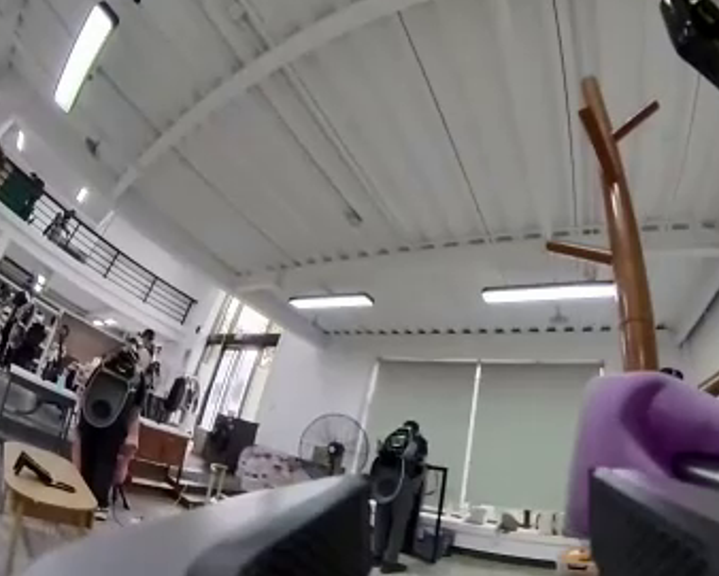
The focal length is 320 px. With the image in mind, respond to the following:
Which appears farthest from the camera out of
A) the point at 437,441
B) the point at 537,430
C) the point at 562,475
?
the point at 437,441

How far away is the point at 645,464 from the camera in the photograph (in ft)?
0.385

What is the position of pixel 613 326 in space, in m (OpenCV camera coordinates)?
(2.899, 0.411, 2.887)

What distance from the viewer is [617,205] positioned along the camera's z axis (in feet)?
0.856

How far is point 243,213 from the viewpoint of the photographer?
321.8 centimetres

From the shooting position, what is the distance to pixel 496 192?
6.610 feet

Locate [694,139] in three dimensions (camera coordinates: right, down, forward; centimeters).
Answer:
(172.9, -93.0, 104.8)

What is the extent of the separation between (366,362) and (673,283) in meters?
4.025

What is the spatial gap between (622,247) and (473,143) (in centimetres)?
179.2

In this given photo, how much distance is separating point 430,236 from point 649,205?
1.729 m

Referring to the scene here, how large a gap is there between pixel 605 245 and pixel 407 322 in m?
2.860

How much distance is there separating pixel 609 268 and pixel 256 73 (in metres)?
2.898

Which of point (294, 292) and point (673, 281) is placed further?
point (294, 292)

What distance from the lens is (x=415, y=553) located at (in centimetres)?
269.0

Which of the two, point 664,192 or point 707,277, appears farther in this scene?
point 707,277

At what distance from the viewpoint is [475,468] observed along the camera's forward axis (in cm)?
334.8

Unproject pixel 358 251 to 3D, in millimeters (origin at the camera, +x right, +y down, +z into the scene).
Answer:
(-16, -351, 3207)

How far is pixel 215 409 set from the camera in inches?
213.24

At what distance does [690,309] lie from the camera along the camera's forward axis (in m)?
2.019

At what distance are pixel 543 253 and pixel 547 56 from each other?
4.655 feet

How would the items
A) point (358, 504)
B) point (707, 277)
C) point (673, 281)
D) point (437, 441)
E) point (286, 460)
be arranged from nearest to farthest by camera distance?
point (358, 504)
point (707, 277)
point (673, 281)
point (437, 441)
point (286, 460)

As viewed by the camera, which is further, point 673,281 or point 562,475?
point 562,475

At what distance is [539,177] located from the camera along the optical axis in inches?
69.76
